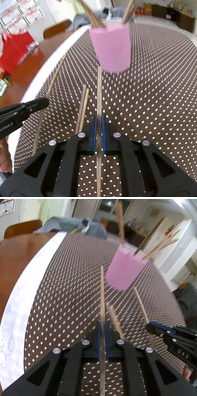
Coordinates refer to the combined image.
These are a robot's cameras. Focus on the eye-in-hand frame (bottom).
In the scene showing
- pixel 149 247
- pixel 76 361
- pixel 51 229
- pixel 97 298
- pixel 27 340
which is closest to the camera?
pixel 76 361

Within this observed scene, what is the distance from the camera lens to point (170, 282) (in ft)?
8.203

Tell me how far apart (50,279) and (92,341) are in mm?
215

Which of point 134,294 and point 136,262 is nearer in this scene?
point 136,262

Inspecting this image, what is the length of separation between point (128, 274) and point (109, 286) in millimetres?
77

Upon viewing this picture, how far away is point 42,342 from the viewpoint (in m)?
0.140

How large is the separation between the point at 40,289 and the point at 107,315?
0.590ft

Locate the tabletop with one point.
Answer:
[2,271]

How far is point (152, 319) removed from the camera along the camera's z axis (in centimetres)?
25.2

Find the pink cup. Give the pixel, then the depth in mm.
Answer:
(124, 271), 212 mm

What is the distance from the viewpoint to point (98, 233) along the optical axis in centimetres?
52.6

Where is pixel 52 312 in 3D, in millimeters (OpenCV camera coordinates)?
(-99, 32, 181)

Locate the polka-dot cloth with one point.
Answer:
[64, 293]

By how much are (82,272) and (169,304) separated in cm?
40.0

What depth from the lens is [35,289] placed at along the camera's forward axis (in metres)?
0.197

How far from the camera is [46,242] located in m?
0.330

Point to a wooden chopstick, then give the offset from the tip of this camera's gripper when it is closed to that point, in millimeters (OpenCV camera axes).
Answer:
(102, 296), offset (3, -41, 30)

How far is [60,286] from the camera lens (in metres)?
0.225

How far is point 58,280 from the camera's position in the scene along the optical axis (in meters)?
0.236

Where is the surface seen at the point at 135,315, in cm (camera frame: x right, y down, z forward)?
(10.3, 4.9, 24.2)

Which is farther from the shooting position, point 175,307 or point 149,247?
point 149,247
